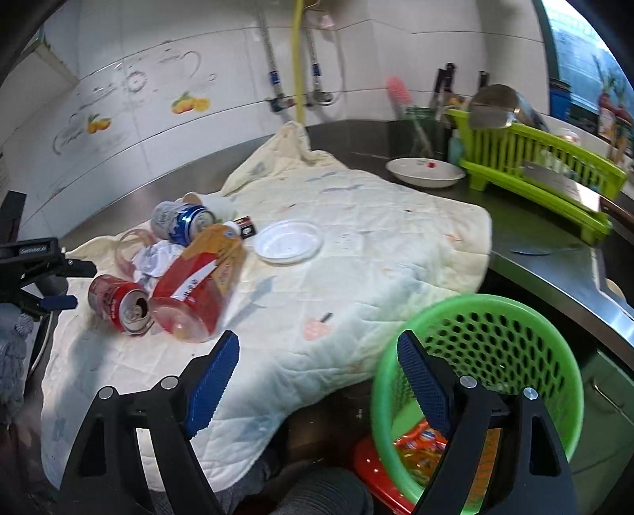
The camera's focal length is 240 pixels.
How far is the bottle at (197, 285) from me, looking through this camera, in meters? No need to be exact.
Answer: 0.21 meters.
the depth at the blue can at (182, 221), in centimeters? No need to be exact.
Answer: 29 centimeters.
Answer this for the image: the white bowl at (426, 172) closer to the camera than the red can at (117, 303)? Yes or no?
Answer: No.
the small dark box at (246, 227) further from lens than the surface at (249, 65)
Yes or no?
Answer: No.
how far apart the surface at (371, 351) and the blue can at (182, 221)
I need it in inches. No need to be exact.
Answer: 12 inches.
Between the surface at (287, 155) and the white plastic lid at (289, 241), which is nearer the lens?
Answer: The white plastic lid at (289, 241).
